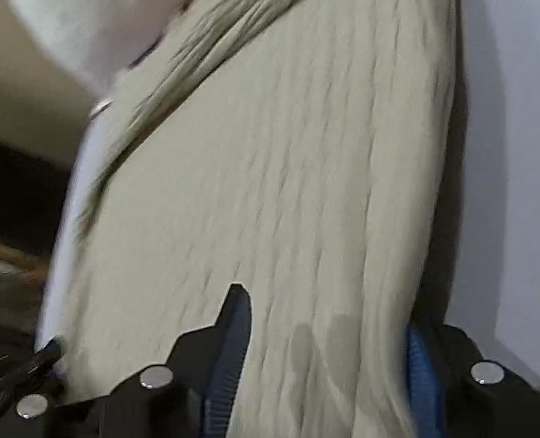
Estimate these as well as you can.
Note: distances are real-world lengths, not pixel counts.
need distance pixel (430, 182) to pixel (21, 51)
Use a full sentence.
The vector from pixel (430, 182) to pixel (21, 51) has a length of 120.4 centimetres.
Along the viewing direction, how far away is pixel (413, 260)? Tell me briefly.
The distance from the camera to pixel (413, 260) is 13.0 centimetres.
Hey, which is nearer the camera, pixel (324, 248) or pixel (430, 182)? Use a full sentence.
Of pixel (324, 248) and pixel (430, 182), nearest the camera position is pixel (430, 182).
